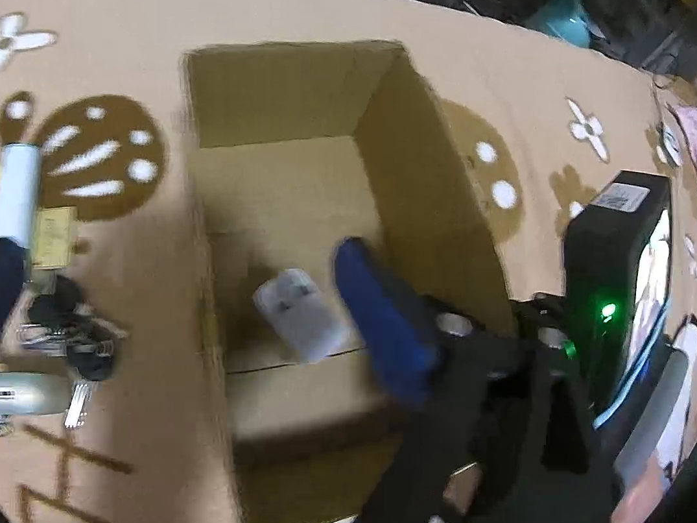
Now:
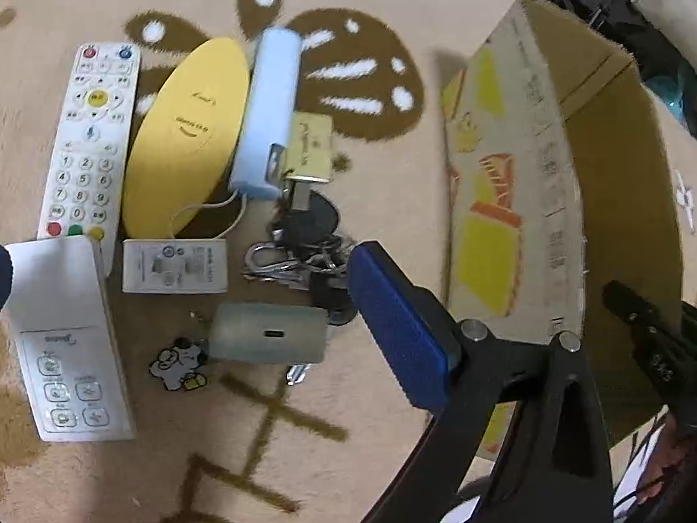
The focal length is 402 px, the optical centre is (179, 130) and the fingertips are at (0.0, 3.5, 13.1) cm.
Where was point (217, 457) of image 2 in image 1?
[37, 487]
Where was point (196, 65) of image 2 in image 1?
out of view
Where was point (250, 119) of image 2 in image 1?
out of view
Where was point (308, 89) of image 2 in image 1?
[53, 187]
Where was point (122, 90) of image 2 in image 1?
out of view
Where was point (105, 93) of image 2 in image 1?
out of view
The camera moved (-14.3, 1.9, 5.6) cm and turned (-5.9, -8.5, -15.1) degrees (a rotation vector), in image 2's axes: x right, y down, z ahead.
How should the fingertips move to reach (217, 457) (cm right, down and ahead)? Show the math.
Match in image 1: (37, 487)
Lens distortion: too large to triangulate
Depth by eye ≈ 15.5 cm
Right of the camera ≈ 1.9 cm
Down from the camera ≈ 16.9 cm
From the fingertips = (right, down, depth) - fingertips = (1.9, 16.9, 15.5) - (0.0, 3.5, 13.1) = (1.9, 13.4, 2.4) cm
Would closing now pinch that exact spot? no
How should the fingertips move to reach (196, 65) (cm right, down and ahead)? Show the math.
Match in image 1: out of view, so can't triangulate
Depth by eye ≈ 25.7 cm
Right of the camera = (x - centre x) * depth / focal length = (196 - 179) * 25.7 / 402 = 1.1 cm
Down from the camera = (y - centre y) * depth / focal length = (65 - 130) * 25.7 / 402 = -4.2 cm
From the fingertips = (right, down, depth) - fingertips = (1.1, -4.2, 25.7) - (0.0, 3.5, 13.1) = (1.1, -7.7, 12.6) cm
Would closing now pinch that exact spot? no
